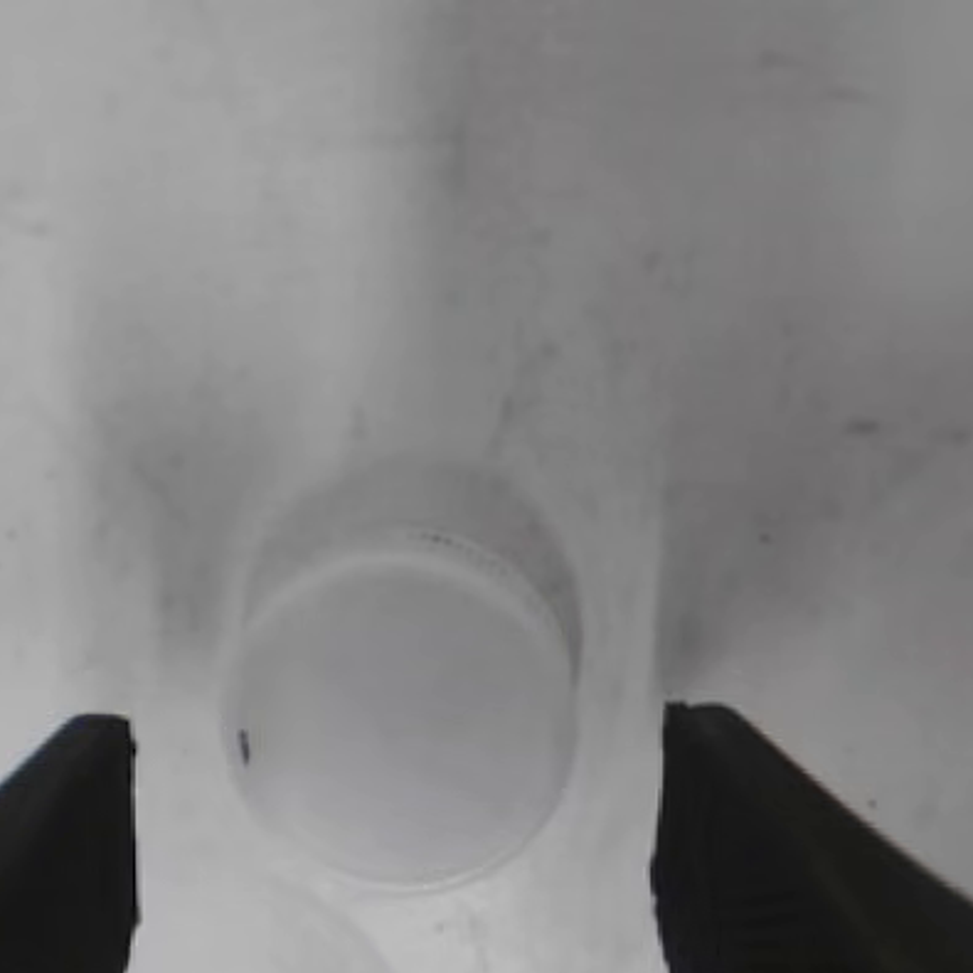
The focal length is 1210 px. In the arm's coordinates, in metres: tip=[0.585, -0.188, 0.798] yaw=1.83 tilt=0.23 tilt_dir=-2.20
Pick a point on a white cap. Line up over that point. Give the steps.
White cap: pixel (397, 718)
Where the gripper would land: (419, 726)
Offset right in the picture ≈ -0.003 m
Offset up in the picture ≈ 0.001 m
Picture right, in the arm's axes = (cos(yaw), sin(yaw)) = (cos(1.83), sin(1.83)) = (-0.256, 0.967)
Picture up, in the arm's axes = (-sin(yaw), cos(yaw)) = (-0.967, -0.256)
Move = offset right * picture right + offset up * picture up = -0.003 * (-0.256, 0.967) + 0.001 * (-0.967, -0.256) = (0.000, -0.003) m
Goal = tip + move = (0.585, -0.188) + (0.000, -0.003) = (0.585, -0.191) m
Distance to move = sqrt(0.000^2 + (-0.003)^2) = 0.003 m
Lined up to begin with (within 0.02 m)? 0.003 < 0.02, so yes
